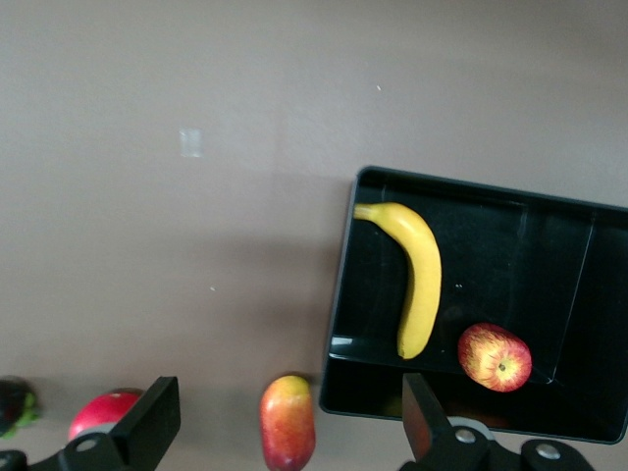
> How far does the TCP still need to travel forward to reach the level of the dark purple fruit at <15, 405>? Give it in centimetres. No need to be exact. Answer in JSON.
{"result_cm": 25}
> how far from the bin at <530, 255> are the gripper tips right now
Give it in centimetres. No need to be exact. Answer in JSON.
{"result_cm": 40}
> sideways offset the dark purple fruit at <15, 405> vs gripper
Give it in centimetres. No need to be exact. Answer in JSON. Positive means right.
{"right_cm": -33}
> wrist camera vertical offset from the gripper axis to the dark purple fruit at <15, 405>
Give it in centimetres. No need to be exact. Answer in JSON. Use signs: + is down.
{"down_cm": 15}
